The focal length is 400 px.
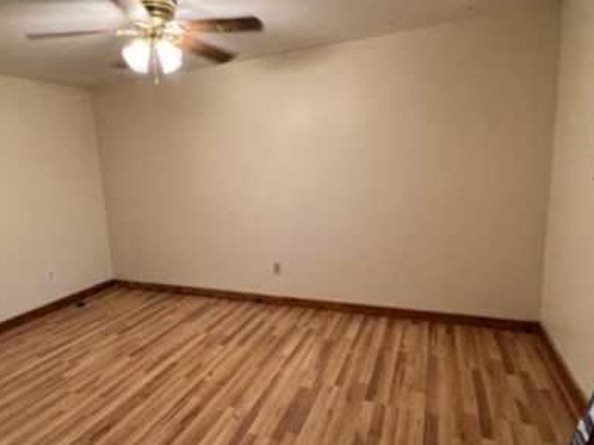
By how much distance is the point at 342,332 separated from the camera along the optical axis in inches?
130

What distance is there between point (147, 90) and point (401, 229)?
9.33 ft

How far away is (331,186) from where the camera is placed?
3.60 meters

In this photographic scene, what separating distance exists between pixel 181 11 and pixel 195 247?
243 centimetres

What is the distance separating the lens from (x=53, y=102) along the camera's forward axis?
150 inches

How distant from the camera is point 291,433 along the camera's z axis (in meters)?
2.05

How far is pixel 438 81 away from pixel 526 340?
6.59 ft

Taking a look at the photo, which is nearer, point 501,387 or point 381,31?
point 501,387

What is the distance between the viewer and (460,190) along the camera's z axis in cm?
330

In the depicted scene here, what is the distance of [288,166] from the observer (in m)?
3.70

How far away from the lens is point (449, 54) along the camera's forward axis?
10.5ft

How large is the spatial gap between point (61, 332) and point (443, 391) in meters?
3.02

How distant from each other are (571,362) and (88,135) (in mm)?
4563

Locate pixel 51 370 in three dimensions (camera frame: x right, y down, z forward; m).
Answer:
(-1.75, 1.05, 2.63)

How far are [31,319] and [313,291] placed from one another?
272 centimetres

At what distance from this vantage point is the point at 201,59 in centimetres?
350

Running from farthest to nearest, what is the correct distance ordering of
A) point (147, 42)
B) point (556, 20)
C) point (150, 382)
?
point (556, 20) > point (150, 382) > point (147, 42)

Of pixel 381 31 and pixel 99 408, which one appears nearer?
pixel 99 408

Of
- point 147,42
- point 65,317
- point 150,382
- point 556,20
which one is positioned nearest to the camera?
point 147,42

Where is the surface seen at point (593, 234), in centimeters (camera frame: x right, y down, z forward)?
(147, 7, 229)

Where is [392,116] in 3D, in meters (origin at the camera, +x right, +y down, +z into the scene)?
(0.72, -0.83, 3.37)

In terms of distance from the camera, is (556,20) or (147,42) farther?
(556,20)

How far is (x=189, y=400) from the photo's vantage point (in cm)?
229
